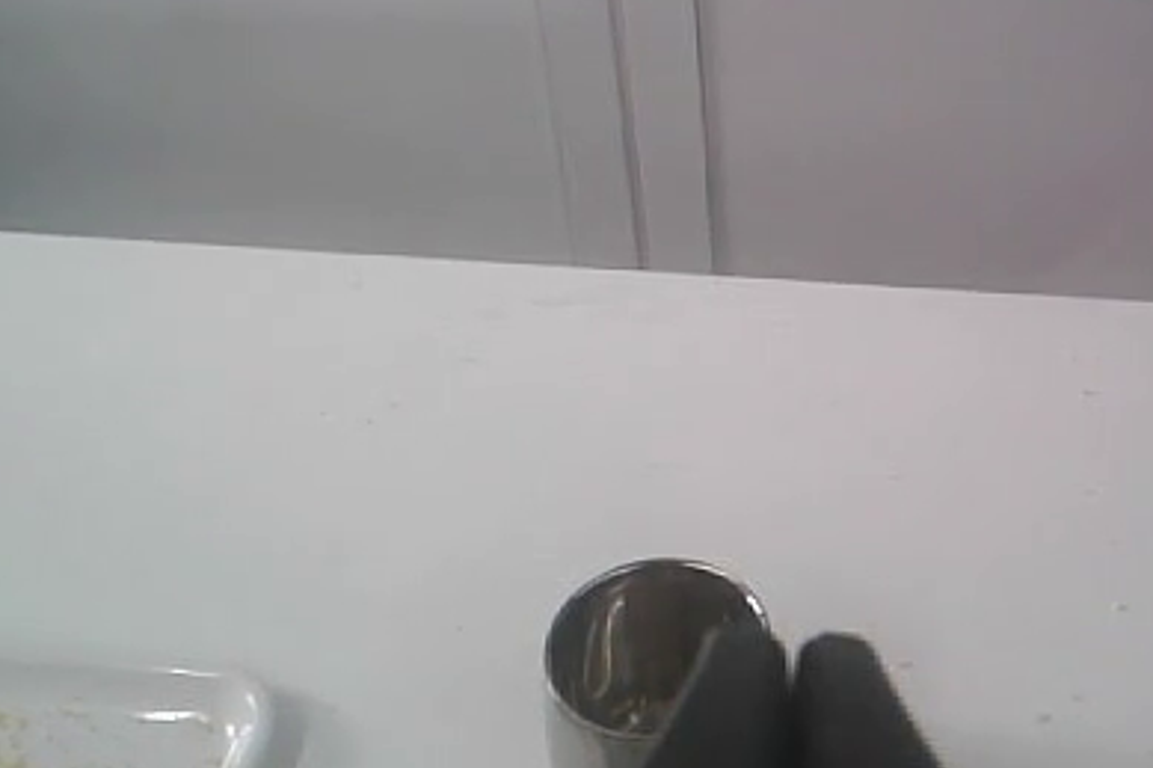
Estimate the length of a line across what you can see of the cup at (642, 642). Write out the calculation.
Real size ≈ 7.4 cm
Edges: (549, 748), (711, 566)
Size in the image = √((711 - 549)² + (748 - 566)²) = 244 px
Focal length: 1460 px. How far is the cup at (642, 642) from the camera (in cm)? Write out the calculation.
Distance from the camera = focal length · real size / size in the image = 1460 · 7.4 / 244 = 44.3 cm
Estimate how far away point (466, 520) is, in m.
0.605
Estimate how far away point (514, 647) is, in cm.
55.1
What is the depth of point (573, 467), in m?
0.628
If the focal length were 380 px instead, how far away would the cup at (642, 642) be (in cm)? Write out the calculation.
Distance from the camera = focal length · real size / size in the image = 380 · 7.4 / 244 = 11.5 cm
